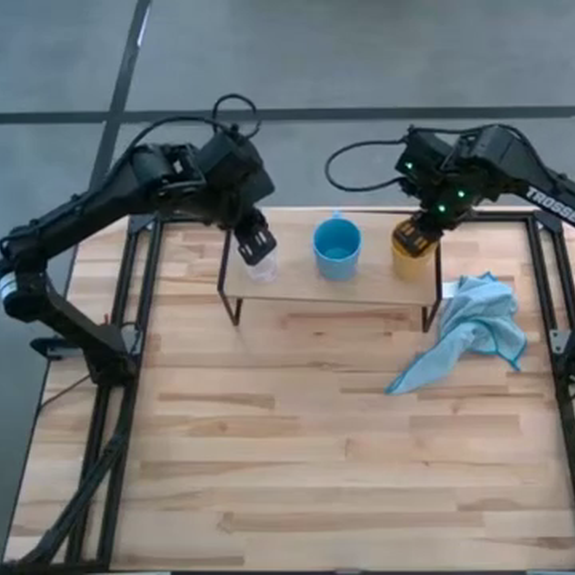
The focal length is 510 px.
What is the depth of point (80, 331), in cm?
81.6
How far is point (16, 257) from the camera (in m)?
0.62
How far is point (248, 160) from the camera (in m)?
0.65
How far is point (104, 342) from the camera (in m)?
0.89
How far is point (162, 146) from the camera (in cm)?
64.9
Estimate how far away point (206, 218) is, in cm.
72.1
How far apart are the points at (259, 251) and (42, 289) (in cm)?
29.0
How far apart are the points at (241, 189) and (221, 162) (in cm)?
8.7
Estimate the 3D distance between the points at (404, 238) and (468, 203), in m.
0.11
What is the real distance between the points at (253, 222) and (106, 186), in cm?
21.5
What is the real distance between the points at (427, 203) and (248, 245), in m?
0.29
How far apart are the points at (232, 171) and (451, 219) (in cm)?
34.9
